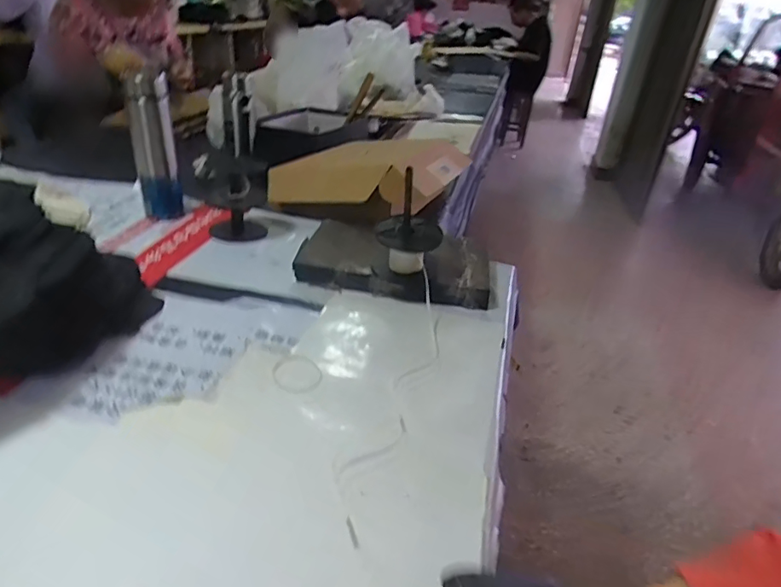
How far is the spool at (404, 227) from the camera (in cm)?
79.5
